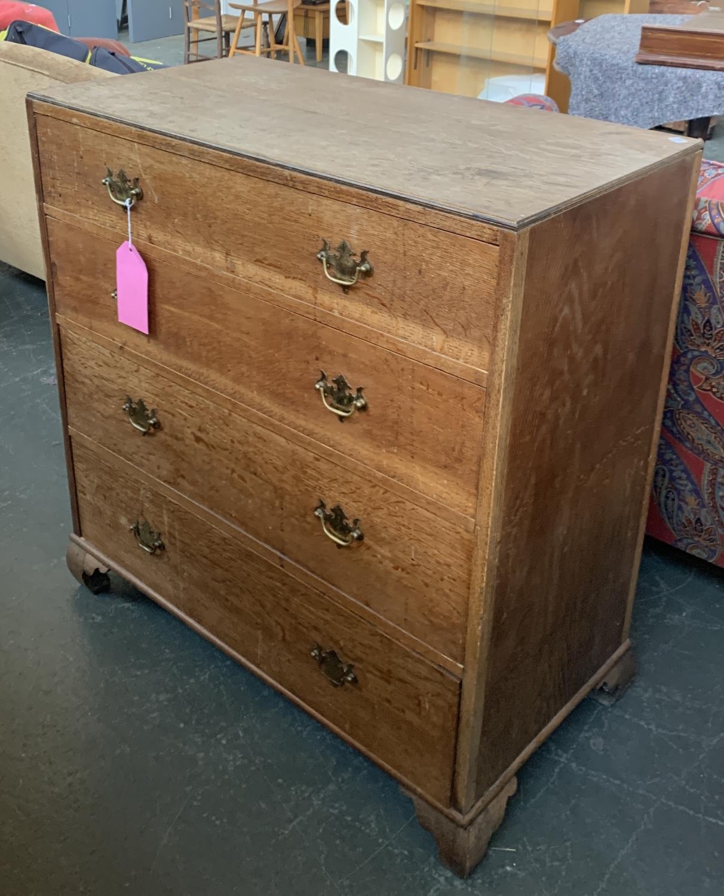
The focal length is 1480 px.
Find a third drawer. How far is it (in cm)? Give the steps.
Pixel: (279, 493)
Edge pixels: (64, 364), (466, 604)
Size in pixels = sqrt((466 - 64)^2 + (604 - 364)^2) = 468 px
Real size ≈ 64.6 cm
Distance from the camera = focal length * real size / size in pixels = 1480 * 64.6 / 468 = 204.3 cm
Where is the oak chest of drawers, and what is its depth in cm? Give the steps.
Pixel: (367, 397)
Edge pixels: (204, 64), (537, 742)
Size in pixels = sqrt((537 - 204)^2 + (742 - 64)^2) = 755 px
Real size ≈ 99.8 cm
Distance from the camera = focal length * real size / size in pixels = 1480 * 99.8 / 755 = 195.6 cm
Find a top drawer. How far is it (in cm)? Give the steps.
Pixel: (284, 238)
Edge pixels: (40, 152), (492, 313)
Size in pixels = sqrt((492 - 40)^2 + (313 - 152)^2) = 480 px
Real size ≈ 59.9 cm
Distance from the camera = focal length * real size / size in pixels = 1480 * 59.9 / 480 = 184.7 cm
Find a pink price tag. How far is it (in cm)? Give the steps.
Pixel: (132, 288)
Edge pixels: (126, 240), (141, 333)
Size in pixels = sqrt((141 - 126)^2 + (333 - 240)^2) = 94 px
Real size ≈ 13.3 cm
Distance from the camera = focal length * real size / size in pixels = 1480 * 13.3 / 94 = 209.4 cm
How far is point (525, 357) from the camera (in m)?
1.716
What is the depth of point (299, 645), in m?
2.138
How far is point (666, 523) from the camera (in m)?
2.576
